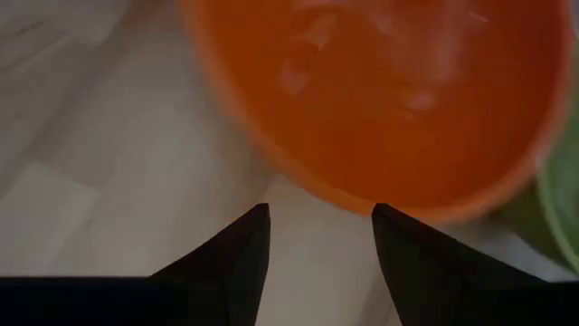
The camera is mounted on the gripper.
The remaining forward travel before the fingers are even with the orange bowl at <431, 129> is 3.3 in.
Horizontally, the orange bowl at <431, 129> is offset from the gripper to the right.
